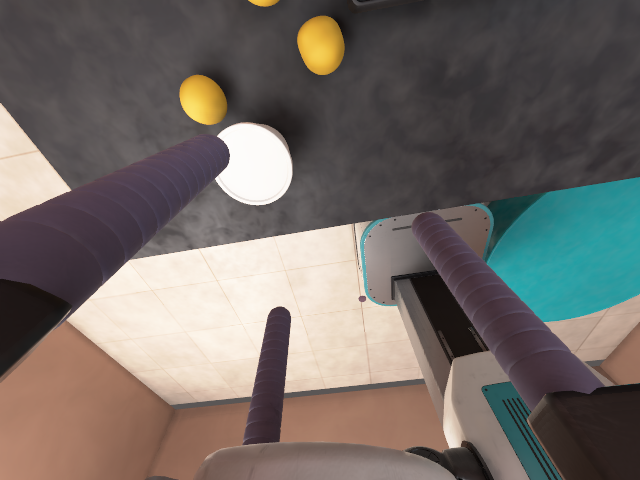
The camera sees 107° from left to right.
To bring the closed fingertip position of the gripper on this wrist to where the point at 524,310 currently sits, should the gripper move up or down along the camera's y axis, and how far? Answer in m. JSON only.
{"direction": "down", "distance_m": 0.022}

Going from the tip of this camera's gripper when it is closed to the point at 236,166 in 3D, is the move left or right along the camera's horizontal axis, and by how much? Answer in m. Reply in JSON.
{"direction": "left", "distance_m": 0.101}

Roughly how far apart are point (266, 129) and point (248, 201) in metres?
0.098

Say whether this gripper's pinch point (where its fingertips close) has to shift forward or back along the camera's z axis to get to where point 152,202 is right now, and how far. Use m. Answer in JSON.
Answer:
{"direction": "back", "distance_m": 0.085}

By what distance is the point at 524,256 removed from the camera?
3.463ft

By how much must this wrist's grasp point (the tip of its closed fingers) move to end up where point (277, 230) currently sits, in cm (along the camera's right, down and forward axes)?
(-7.3, -1.7, 30.0)

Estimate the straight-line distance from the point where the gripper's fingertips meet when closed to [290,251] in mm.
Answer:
1109

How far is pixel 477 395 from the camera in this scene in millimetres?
457

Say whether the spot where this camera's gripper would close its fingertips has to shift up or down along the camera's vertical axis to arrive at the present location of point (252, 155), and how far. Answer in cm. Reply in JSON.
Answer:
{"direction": "up", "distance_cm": 10.5}

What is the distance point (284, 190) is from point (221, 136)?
0.319 ft

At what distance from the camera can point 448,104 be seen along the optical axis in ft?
1.087

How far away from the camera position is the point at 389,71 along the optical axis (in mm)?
309

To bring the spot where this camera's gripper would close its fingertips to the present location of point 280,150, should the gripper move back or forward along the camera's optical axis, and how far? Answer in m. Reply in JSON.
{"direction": "forward", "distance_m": 0.151}

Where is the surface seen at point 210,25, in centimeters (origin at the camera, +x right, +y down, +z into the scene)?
(-13.1, -25.6, 28.1)

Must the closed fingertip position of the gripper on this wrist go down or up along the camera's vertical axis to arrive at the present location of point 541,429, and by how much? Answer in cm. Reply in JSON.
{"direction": "down", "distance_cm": 4.7}

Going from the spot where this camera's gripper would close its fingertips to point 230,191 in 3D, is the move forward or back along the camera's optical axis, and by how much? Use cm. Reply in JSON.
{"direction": "forward", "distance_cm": 17.8}

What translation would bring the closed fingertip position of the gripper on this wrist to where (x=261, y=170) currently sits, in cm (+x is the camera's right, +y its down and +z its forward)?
(-6.9, -8.9, 16.4)

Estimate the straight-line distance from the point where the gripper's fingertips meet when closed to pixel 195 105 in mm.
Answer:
258

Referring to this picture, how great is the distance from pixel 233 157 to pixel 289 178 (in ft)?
0.241

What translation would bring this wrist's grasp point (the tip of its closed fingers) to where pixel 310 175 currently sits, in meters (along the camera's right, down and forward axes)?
(-0.009, -0.104, 0.243)
